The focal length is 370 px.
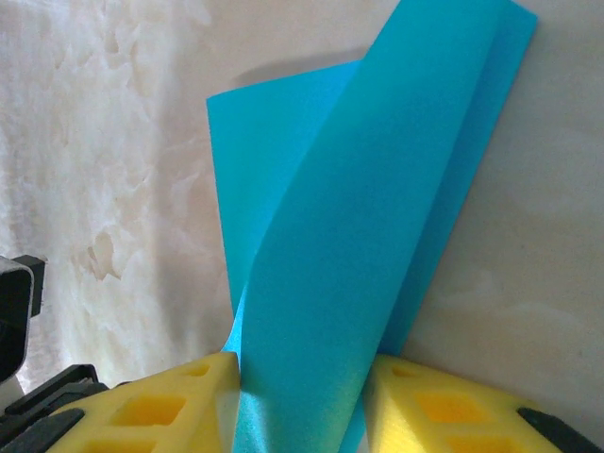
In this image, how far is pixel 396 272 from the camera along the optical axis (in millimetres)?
75

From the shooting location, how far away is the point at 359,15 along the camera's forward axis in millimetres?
84

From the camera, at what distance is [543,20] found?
6.1 cm

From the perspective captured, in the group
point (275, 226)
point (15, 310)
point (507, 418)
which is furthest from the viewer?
point (15, 310)

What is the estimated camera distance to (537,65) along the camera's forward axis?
0.206ft

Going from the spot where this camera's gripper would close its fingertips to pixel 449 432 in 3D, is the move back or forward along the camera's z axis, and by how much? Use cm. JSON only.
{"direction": "back", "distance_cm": 3.5}

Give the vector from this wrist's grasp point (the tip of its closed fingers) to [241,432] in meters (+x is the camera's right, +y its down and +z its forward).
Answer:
(-0.017, 0.018, 0.004)

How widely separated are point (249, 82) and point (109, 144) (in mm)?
107

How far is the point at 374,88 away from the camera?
7.0cm

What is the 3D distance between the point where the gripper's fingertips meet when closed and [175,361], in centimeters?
9.5

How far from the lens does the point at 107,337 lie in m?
0.219

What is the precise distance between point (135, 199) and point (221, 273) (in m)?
0.068

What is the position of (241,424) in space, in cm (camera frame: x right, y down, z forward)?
(-1.6, 5.0, 9.6)

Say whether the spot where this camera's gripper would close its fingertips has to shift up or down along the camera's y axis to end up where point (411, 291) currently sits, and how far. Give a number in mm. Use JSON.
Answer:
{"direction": "up", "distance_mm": 22}

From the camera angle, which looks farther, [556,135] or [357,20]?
[357,20]

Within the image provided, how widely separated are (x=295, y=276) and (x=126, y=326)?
0.501 ft

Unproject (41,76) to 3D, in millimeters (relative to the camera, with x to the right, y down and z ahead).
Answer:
(-171, -101, 241)

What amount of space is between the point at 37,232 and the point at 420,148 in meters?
0.328

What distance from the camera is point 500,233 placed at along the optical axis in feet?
0.229

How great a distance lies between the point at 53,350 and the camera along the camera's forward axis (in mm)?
309

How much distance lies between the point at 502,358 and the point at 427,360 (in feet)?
0.052

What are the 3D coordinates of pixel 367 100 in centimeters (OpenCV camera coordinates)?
(1.3, -2.5, 7.1)

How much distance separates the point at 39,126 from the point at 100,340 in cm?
15.6

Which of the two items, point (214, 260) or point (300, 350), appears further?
point (214, 260)

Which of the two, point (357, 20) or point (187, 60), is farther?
point (187, 60)

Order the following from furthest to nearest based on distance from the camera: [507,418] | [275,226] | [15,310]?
1. [15,310]
2. [275,226]
3. [507,418]

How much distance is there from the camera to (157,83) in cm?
14.6
